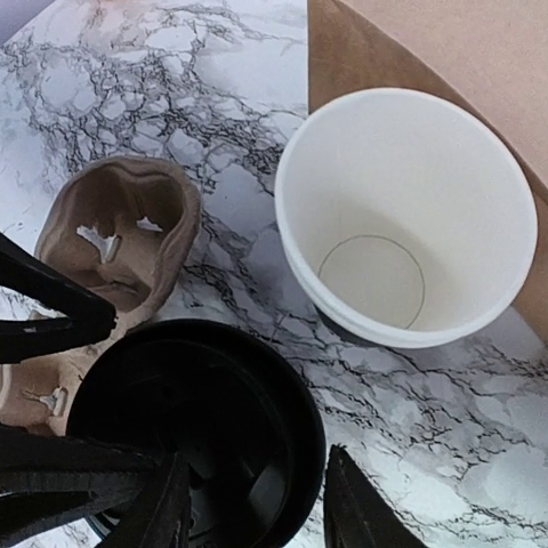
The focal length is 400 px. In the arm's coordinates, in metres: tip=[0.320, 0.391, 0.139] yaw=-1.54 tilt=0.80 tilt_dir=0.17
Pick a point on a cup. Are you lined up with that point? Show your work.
Cup: pixel (404, 204)
Going straight down, the gripper lands at: (258, 467)
Error right in the picture ≈ 0.065 m
Error up in the picture ≈ 0.107 m
Picture right, in the arm's axes = (cos(yaw), sin(yaw)) = (cos(-1.54), sin(-1.54)) = (0.031, -1.000)
Picture up, in the arm's axes = (-sin(yaw), cos(yaw)) = (1.000, 0.031)
Move = error right × picture right + error up × picture up = 0.065 × (0.031, -1.000) + 0.107 × (1.000, 0.031) = (0.109, -0.062) m
New position = tip + move = (0.320, 0.391) + (0.109, -0.062) = (0.429, 0.329) m
Distance to move = √(0.109² + (-0.062)²) = 0.125 m
Lined up (within 0.02 m)? 0.125 ≥ 0.02, so no
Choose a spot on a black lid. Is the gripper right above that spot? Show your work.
Black lid: pixel (196, 388)
Going straight down, the gripper lands at: (258, 467)
Error right in the picture ≈ -0.017 m
Error up in the picture ≈ 0.023 m
Picture right, in the arm's axes = (cos(yaw), sin(yaw)) = (cos(-1.54), sin(-1.54)) = (0.031, -1.000)
Picture up, in the arm's axes = (-sin(yaw), cos(yaw)) = (1.000, 0.031)
Move = error right × picture right + error up × picture up = -0.017 × (0.031, -1.000) + 0.023 × (1.000, 0.031) = (0.022, 0.018) m
New position = tip + move = (0.320, 0.391) + (0.022, 0.018) = (0.342, 0.409) m
Distance to move = √(0.022² + 0.018²) = 0.028 m
Lined up (within 0.02 m)? 0.028 ≥ 0.02, so no
